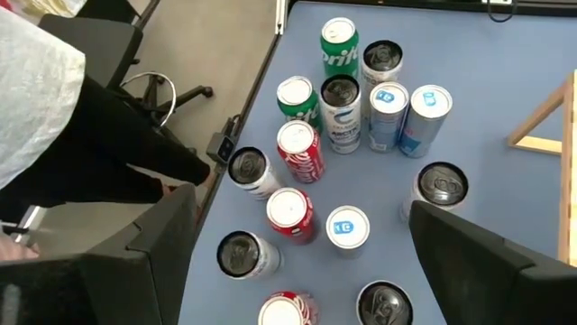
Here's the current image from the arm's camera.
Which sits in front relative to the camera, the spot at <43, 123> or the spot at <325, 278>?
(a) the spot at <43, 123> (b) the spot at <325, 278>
(b)
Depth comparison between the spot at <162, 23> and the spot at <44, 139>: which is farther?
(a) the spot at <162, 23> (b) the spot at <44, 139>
(a)
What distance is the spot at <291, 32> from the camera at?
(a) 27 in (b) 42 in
(a)
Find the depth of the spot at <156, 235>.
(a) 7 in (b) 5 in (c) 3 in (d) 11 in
(c)
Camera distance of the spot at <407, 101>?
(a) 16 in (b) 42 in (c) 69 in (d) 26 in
(a)
